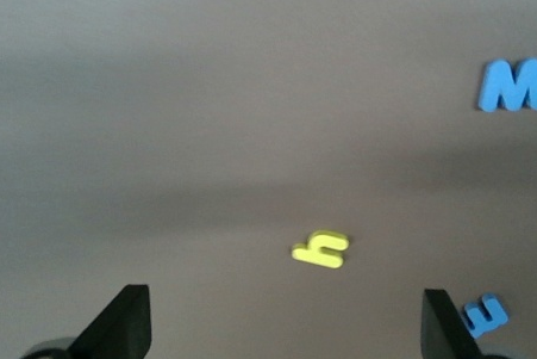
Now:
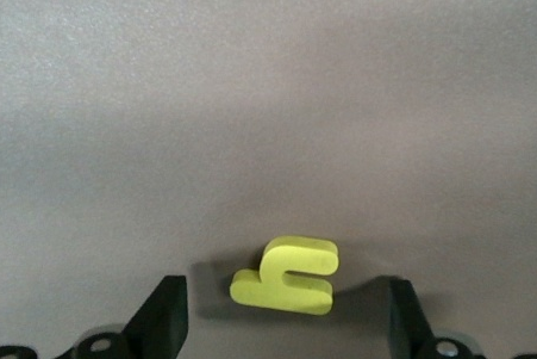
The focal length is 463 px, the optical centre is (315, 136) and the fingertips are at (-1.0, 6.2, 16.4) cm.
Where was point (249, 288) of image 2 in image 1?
[302, 252]
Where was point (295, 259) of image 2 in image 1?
[326, 241]
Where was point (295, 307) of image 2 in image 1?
[324, 263]
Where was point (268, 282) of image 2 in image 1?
[311, 250]
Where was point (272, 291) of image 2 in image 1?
[313, 255]
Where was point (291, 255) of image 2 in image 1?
[323, 239]
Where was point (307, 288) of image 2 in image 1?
[330, 255]
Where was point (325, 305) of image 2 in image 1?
[338, 264]
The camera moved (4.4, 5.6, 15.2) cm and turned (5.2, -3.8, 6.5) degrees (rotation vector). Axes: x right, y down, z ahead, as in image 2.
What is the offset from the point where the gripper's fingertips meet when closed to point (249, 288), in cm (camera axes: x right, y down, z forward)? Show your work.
Same point in image 1: (302, 252)
Lens distortion: small
Corrected for the turn = (302, 252) rotated by (-5.2, 3.8, -6.5) degrees = (349, 297)
Parallax in x = 349 - 249 = 100 px
Pixels from centre = 349 - 315 = 34 px
Depth = (focal length × move right - pixels from centre × move ahead) / parallax = (463 × 4.4 - 34 × 15.2) / 100 = (2037.2 - 516.8) / 100 = 1520.4 / 100 = 15.2 cm
Right of the camera = (x - centre x) × depth / focal length = (249 - 315) × 15.2 / 463 = -2.2 cm
Down from the camera = (y - centre y) × depth / focal length = (288 - 136) × 15.2 / 463 = 5.0 cm
Offset = (right, down, depth) - fingertips = (-2.2, 5.0, 15.2) - (-1.0, 6.2, 16.4) = (-1.2, -1.2, -1.2) cm
Between the fingers? maybe
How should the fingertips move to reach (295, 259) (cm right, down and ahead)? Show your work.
Same point in image 1: (326, 241)
Lens distortion: small
Corrected for the turn = (326, 241) rotated by (-5.2, 3.8, -6.5) degrees = (372, 283)
Parallax in x = 372 - 295 = 77 px
Pixels from centre = 372 - 315 = 57 px
Depth = (focal length × move right - pixels from centre × move ahead) / parallax = (463 × 4.4 - 57 × 15.2) / 77 = (2037.2 - 866.4) / 77 = 1170.8 / 77 = 15.2 cm
Right of the camera = (x - centre x) × depth / focal length = (295 - 315) × 15.2 / 463 = -0.7 cm
Down from the camera = (y - centre y) × depth / focal length = (259 - 136) × 15.2 / 463 = 4.0 cm
Offset = (right, down, depth) - fingertips = (-0.7, 4.0, 15.2) - (-1.0, 6.2, 16.4) = (0.3, -2.2, -1.2) cm
Between the fingers? no
